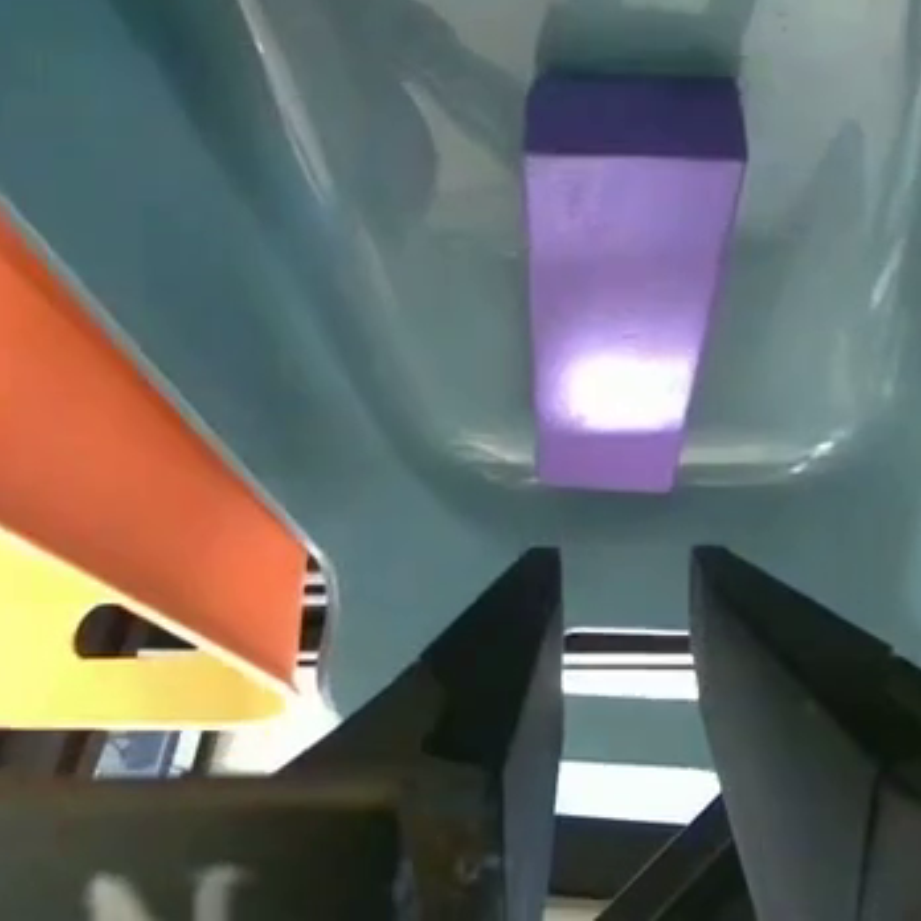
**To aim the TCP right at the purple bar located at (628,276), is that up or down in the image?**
up

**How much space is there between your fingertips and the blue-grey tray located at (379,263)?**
0.06 metres

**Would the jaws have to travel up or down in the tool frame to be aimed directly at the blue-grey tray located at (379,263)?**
up

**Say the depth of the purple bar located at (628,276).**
0.11 metres

